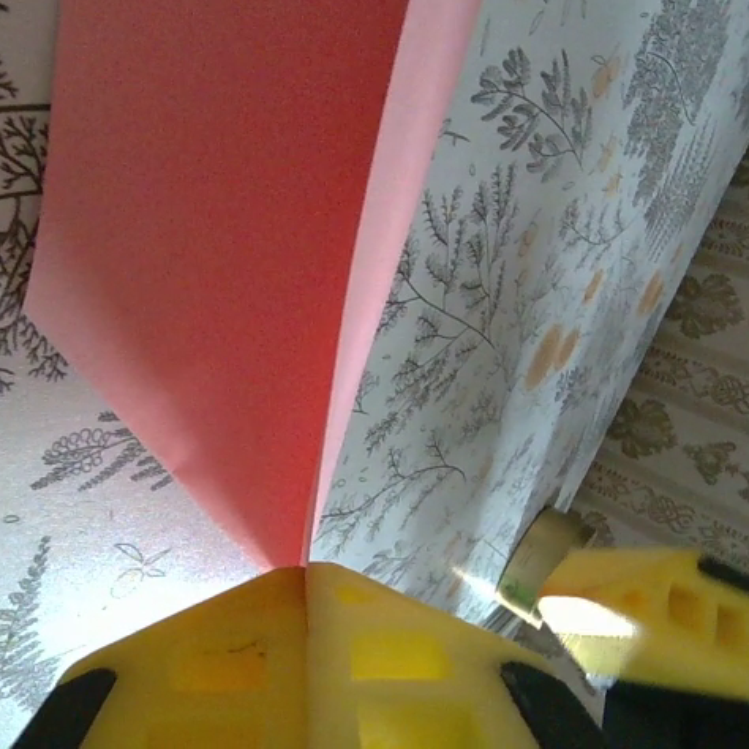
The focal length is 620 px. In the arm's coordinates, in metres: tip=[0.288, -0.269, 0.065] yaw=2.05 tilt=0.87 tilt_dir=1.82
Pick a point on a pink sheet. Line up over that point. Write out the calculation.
Pink sheet: at (244, 136)
Spot straight below the gripper: (239, 545)
Gap right in the image ≈ 0.016 m
Gap up in the image ≈ 0.061 m
Image right, in the arm's axes = (cos(yaw), sin(yaw)) = (cos(2.05), sin(2.05)) = (-0.461, 0.887)
Image up, in the arm's axes = (-sin(yaw), cos(yaw)) = (-0.887, -0.461)
Move = gap right × image right + gap up × image up = 0.016 × (-0.461, 0.887) + 0.061 × (-0.887, -0.461) = (-0.061, -0.014) m
Target = tip + move = (0.288, -0.269) + (-0.061, -0.014) = (0.227, -0.283) m
Length of the move = √((-0.061)² + (-0.014)²) = 0.063 m
Lined up before moving (within 0.02 m)? 0.063 ≥ 0.02, so no
